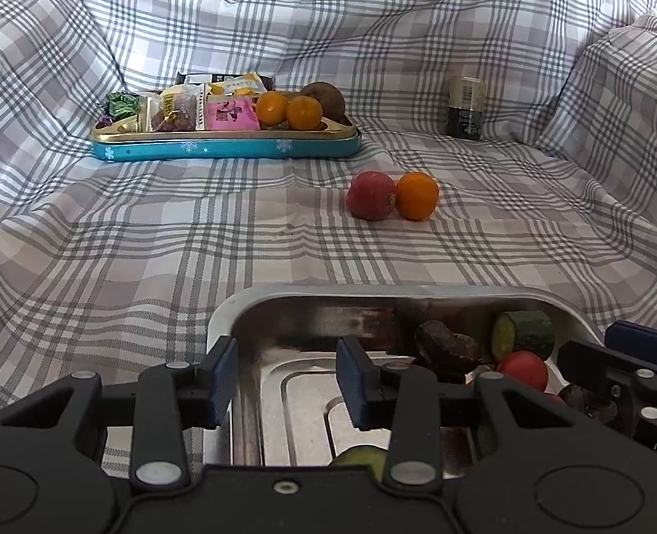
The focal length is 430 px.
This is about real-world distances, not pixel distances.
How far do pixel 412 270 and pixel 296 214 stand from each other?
0.103m

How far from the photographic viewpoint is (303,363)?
23.7cm

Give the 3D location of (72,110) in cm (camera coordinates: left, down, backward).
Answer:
(30.4, -18.6, -42.5)

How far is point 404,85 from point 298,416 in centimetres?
53.7

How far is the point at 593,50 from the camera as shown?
0.499m

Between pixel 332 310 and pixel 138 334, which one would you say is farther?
pixel 332 310

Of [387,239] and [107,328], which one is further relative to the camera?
[387,239]

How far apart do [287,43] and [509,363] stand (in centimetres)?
50.7

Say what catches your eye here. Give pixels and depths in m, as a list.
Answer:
- steel tray (399, 294): 0.251 m
- pink-red fruit (371, 195): 0.337 m
- brown fruit (324, 100): 0.467 m
- dark can (466, 107): 0.575 m
- orange (417, 196): 0.348 m
- teal tin (226, 150): 0.424 m

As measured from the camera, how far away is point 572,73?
0.544 meters

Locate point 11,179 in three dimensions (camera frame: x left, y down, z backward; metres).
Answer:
(0.303, -0.082, -0.328)

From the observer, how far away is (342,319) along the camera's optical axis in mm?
246

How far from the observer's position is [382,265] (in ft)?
0.990

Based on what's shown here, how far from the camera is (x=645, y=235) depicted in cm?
32.7

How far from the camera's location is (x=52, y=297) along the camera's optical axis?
0.735ft

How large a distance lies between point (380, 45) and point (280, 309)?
493mm

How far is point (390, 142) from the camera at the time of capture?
522 mm

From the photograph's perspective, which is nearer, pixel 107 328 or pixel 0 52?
pixel 107 328
